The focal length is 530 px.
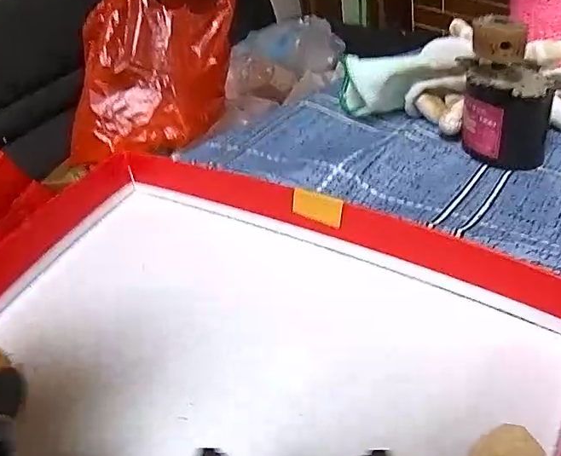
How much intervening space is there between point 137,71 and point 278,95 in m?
0.301

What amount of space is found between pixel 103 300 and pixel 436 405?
0.154 metres

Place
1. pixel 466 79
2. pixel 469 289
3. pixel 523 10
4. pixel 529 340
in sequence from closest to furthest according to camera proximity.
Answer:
1. pixel 529 340
2. pixel 469 289
3. pixel 466 79
4. pixel 523 10

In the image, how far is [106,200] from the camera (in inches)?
11.31

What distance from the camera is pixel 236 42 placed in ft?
4.014

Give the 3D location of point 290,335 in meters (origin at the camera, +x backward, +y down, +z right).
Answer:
(-0.204, 0.042, 0.004)

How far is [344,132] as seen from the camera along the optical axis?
34.3cm

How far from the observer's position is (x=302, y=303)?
0.218 metres

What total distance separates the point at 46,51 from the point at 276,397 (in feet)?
3.441

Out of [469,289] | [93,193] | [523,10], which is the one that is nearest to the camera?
[469,289]

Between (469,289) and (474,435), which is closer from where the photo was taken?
(474,435)

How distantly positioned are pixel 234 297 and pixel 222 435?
6.7 centimetres

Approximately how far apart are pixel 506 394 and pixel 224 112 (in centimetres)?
74.8

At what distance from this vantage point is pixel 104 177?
0.282 metres

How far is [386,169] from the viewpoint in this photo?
304 mm

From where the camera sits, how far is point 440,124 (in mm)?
329

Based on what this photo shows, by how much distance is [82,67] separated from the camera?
3.461 ft

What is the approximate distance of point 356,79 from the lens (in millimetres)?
333

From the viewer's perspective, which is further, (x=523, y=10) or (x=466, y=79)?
(x=523, y=10)

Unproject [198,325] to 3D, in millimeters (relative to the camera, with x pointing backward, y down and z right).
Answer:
(-214, 40, -34)

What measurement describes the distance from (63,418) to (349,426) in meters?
0.110

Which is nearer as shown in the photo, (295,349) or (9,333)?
(295,349)

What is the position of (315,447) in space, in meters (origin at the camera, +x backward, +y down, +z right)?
(-0.164, 0.072, 0.012)
